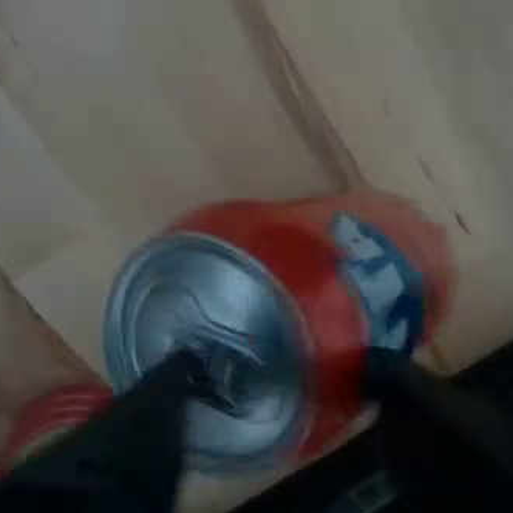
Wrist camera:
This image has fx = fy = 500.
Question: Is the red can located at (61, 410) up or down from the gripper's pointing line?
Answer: Down.

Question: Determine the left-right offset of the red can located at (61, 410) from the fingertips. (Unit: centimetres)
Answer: 8 centimetres to the left.

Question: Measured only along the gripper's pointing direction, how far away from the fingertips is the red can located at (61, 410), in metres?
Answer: 0.08 metres.

